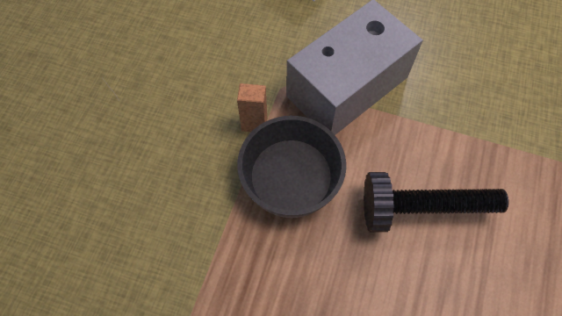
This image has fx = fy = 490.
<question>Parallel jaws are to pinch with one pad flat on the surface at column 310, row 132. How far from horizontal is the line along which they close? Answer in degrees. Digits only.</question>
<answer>14</answer>
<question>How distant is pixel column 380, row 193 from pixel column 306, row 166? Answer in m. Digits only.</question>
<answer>0.08</answer>
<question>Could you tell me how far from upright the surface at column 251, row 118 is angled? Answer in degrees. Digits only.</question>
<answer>0</answer>
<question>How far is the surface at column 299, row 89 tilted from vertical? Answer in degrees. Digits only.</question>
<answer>0</answer>
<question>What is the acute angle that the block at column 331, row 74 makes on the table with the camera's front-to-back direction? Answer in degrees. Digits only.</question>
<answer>49</answer>
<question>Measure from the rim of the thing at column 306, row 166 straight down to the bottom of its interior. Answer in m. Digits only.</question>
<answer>0.03</answer>
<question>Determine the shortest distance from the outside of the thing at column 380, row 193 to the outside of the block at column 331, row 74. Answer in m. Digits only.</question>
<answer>0.05</answer>
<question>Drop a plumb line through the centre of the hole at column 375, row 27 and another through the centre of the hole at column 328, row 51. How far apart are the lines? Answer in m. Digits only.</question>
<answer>0.05</answer>
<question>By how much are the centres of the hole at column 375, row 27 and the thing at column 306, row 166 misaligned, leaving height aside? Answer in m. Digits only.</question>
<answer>0.14</answer>
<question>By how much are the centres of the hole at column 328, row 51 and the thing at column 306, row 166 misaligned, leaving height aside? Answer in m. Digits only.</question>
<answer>0.10</answer>
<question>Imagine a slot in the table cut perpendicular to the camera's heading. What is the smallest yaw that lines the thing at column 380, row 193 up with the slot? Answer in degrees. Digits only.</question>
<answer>1</answer>
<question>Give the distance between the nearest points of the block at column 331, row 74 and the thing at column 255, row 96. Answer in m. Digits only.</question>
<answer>0.03</answer>
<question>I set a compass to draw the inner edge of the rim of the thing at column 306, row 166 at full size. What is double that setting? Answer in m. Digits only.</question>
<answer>0.08</answer>
